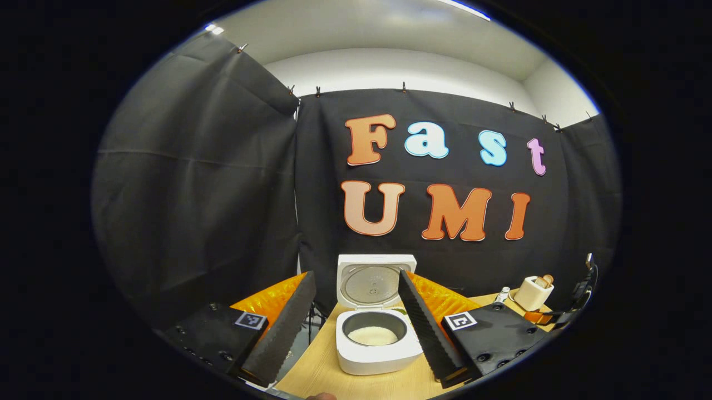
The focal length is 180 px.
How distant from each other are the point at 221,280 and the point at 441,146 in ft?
3.90

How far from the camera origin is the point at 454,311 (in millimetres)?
74

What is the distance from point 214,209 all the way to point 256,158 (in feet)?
1.07

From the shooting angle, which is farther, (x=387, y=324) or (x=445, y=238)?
(x=445, y=238)

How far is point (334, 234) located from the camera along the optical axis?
1017 millimetres

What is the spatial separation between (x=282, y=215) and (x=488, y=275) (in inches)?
48.65

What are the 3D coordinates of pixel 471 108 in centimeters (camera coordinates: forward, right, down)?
(74.4, 68.6, -63.0)

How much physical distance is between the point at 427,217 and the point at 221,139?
97.6cm

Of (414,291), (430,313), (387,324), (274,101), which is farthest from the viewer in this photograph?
(274,101)

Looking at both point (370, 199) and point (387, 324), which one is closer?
point (387, 324)

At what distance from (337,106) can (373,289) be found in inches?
43.55

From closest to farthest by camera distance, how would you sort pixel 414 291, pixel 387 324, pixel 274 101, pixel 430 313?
pixel 430 313 → pixel 414 291 → pixel 387 324 → pixel 274 101

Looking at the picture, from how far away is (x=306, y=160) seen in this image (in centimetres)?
99.8

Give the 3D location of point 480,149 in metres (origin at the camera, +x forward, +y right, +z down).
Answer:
(0.747, 0.673, -0.322)

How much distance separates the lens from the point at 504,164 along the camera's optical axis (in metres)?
0.71

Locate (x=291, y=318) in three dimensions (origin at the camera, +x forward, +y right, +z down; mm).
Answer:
(84, -40, 82)

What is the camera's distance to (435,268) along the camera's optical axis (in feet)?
2.69

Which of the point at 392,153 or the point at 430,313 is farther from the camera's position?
the point at 392,153

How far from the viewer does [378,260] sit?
48.2cm

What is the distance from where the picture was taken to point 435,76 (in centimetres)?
81.7

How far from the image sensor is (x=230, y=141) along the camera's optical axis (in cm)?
51.6

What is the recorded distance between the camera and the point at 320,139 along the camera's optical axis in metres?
0.98
